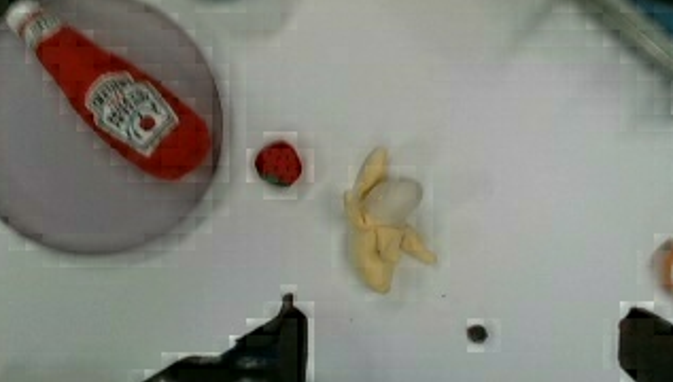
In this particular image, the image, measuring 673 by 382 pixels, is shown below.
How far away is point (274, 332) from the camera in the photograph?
0.14 m

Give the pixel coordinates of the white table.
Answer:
(531, 175)

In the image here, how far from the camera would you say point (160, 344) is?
0.54 meters

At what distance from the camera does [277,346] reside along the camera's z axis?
0.13 metres

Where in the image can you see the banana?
(383,226)

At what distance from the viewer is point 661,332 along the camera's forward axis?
151 millimetres
